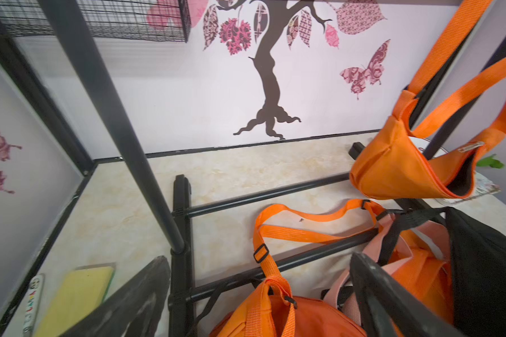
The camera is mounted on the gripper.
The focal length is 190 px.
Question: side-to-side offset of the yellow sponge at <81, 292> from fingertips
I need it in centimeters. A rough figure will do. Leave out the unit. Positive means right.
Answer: -29

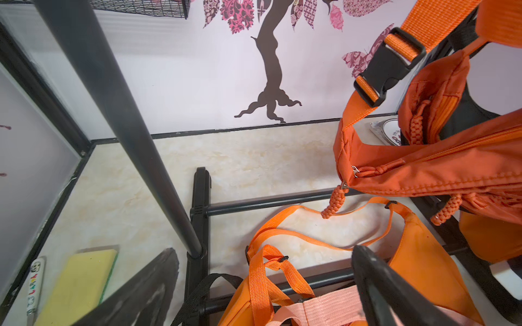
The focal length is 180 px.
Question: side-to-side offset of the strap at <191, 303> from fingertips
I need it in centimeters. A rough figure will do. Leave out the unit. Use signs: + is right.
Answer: -11

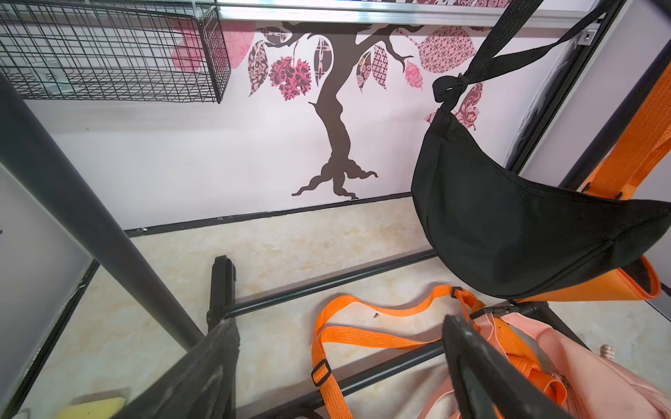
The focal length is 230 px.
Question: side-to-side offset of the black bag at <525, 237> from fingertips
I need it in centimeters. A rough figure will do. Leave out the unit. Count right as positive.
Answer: 26

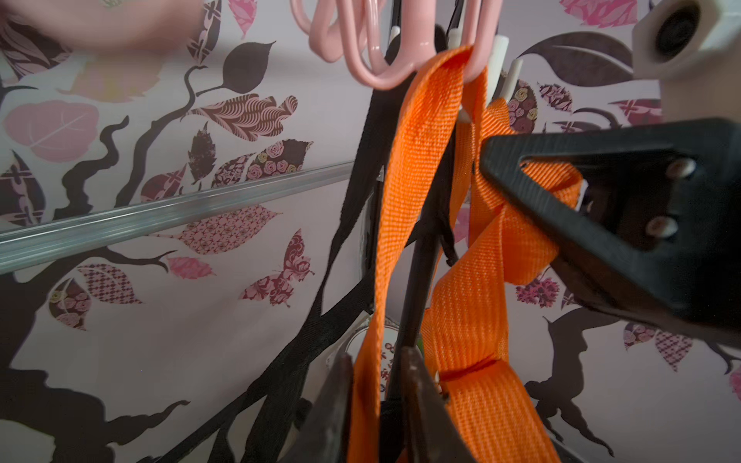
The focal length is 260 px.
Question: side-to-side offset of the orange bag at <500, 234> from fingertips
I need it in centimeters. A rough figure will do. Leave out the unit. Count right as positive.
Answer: 6

